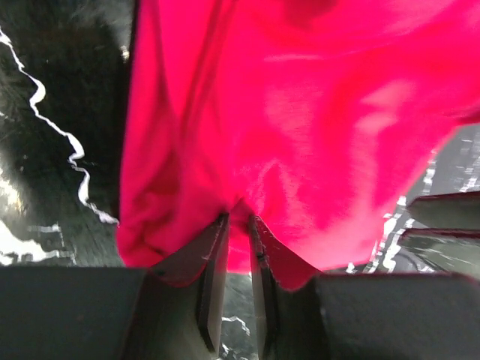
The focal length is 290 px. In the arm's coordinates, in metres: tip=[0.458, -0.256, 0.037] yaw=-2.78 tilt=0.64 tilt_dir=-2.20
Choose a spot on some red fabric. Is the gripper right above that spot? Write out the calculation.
Red fabric: pixel (297, 112)
Spot straight below the gripper: (237, 220)
Gap right in the picture: about 0.035 m
Gap up in the picture: about 0.050 m
Picture right, in the arm's axes = (cos(yaw), sin(yaw)) = (cos(-2.78), sin(-2.78)) = (-0.935, -0.354)
Picture up, in the arm's axes = (-sin(yaw), cos(yaw)) = (0.354, -0.935)
Move = gap right * picture right + gap up * picture up = 0.035 * (-0.935, -0.354) + 0.050 * (0.354, -0.935) = (-0.015, -0.059) m
Goal = tip + move = (0.458, -0.256) + (-0.015, -0.059) = (0.443, -0.315) m
Length of the move = sqrt((-0.015)^2 + (-0.059)^2) = 0.061 m
Lined up (within 0.02 m)? 0.061 >= 0.02, so no
